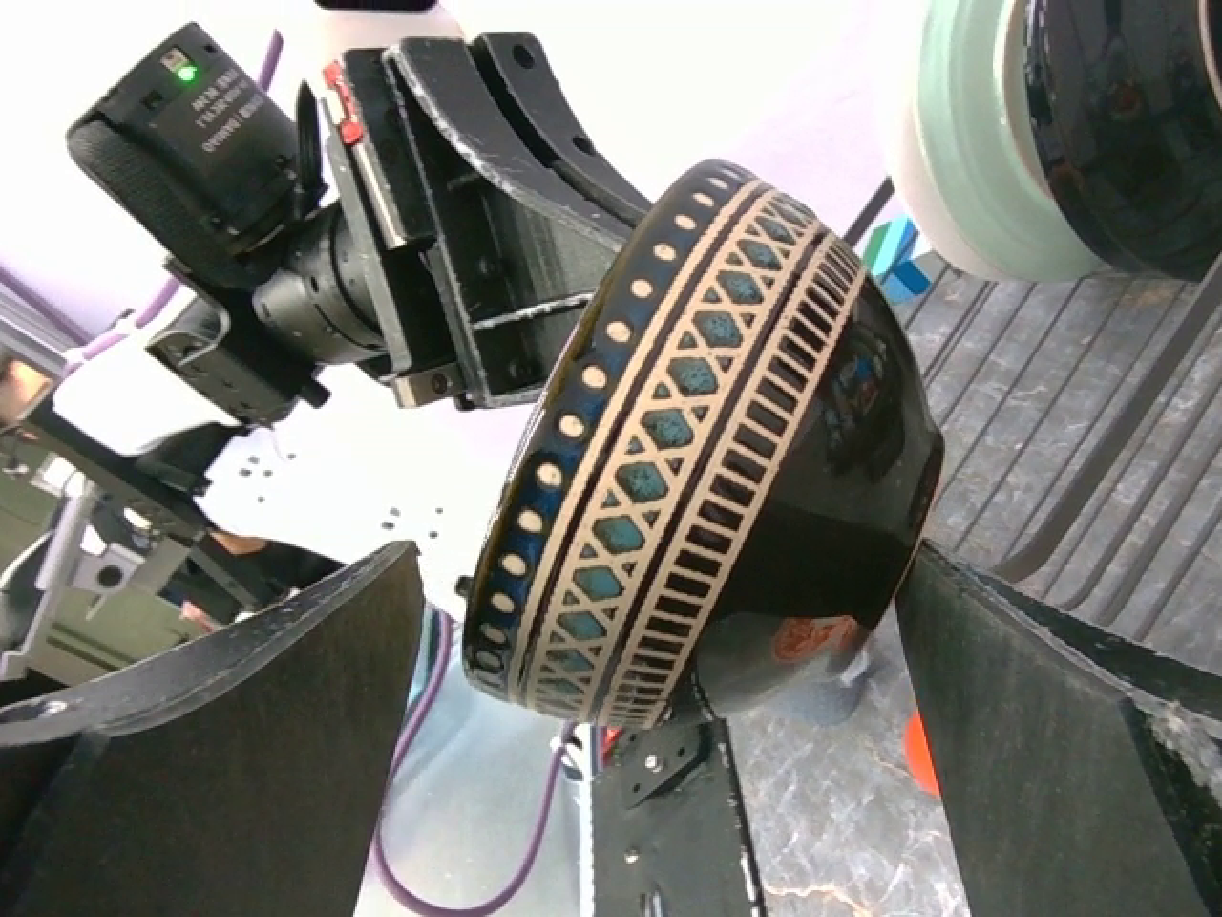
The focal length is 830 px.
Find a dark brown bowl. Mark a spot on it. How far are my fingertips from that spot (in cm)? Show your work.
Where the fingertips would meet: at (659, 554), depth ≈ 15.0 cm
Dark brown bowl: at (703, 543), depth ≈ 11.4 cm
Forward = object depth - fingertip depth = 11.4 - 15.0 = -3.6 cm
Right of the fingertips ≈ 0.6 cm
Down from the fingertips ≈ -0.5 cm
Straight-line distance = sqrt(forward^2 + right^2 + down^2) = sqrt((-3.6)^2 + 0.6^2 + (-0.5)^2) = 3.7 cm
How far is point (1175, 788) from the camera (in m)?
0.067
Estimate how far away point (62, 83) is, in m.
0.640
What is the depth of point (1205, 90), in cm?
29.1
